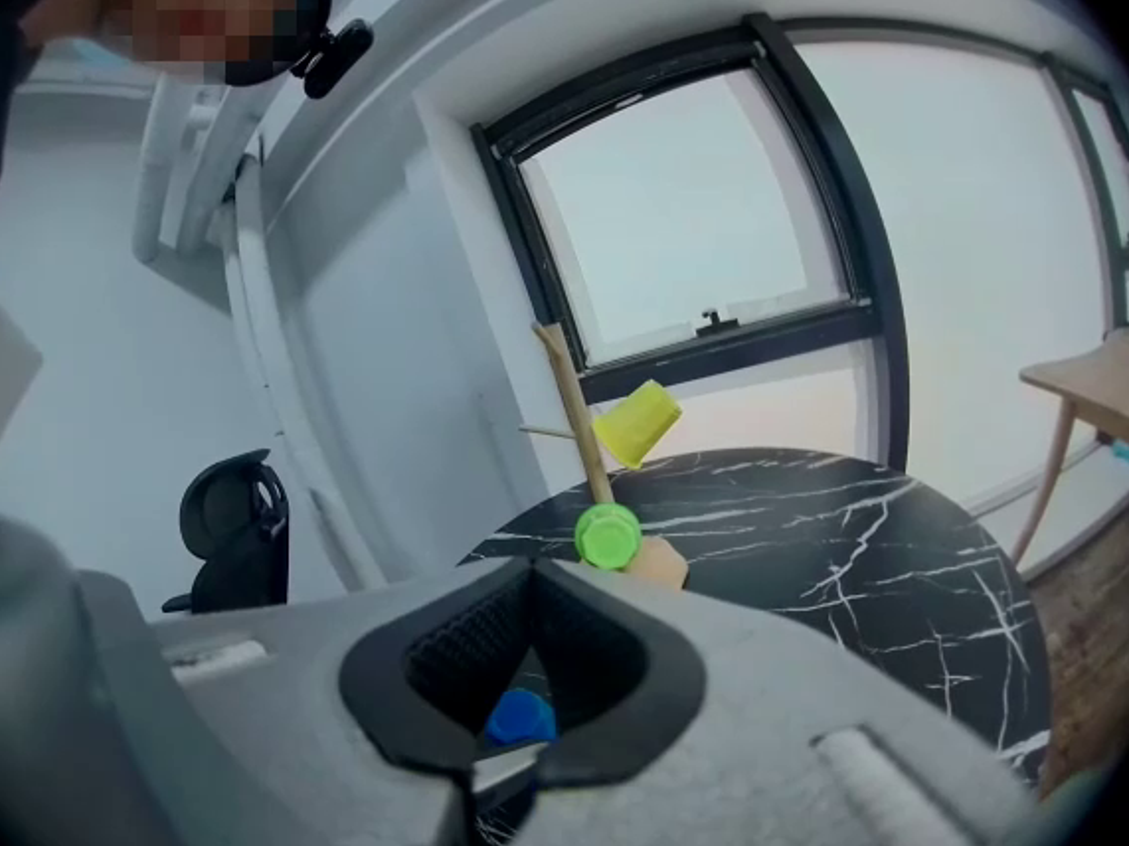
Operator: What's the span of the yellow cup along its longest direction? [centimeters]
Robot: about 8.5 centimetres
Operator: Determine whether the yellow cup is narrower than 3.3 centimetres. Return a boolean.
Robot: false
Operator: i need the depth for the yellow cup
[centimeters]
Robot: about 29.6 centimetres
